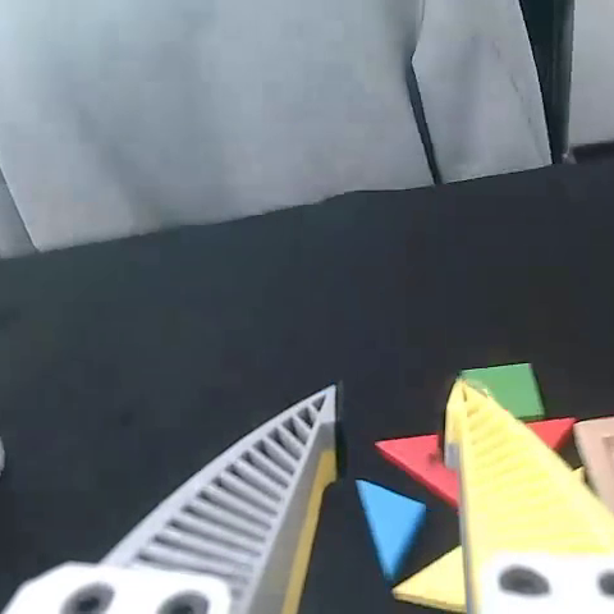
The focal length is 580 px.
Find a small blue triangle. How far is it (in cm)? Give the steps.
Position in the image: (386, 517)
Endpoints: (370, 531), (423, 514)
Apparent size = √((423 - 370)² + (531 - 514)²) = 56 px
True size ≈ 2.4 cm
Depth = focal length × true size / apparent size = 580 × 2.4 / 56 = 24.9 cm
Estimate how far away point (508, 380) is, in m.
0.30
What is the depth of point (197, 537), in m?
0.08
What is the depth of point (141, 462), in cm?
31.3
